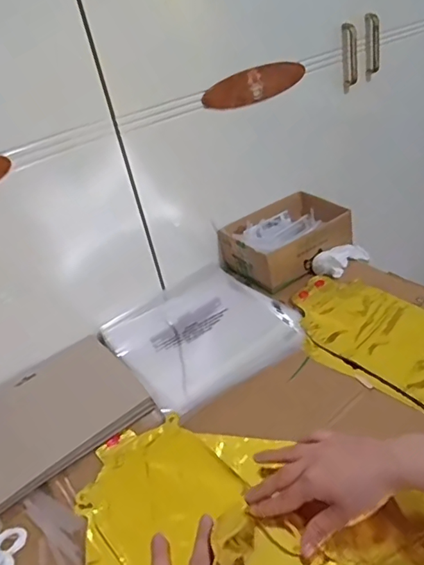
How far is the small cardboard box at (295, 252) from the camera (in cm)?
80.8
